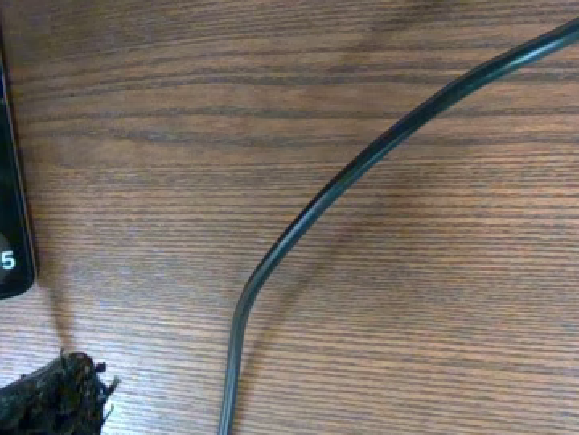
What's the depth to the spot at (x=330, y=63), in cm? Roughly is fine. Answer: 17
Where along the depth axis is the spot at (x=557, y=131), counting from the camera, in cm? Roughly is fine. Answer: 15
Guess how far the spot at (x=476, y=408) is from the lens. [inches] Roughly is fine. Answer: 6
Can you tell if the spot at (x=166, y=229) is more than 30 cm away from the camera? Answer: no
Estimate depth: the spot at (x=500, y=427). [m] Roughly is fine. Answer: 0.16
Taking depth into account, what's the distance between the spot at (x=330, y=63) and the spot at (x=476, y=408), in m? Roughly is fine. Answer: 0.12
